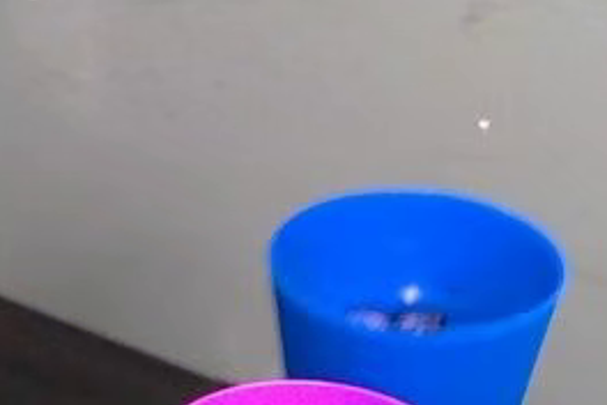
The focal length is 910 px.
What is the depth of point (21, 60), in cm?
82.0
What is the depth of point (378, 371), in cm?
17.3
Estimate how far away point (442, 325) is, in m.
0.222
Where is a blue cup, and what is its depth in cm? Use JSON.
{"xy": [415, 295], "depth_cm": 22.6}
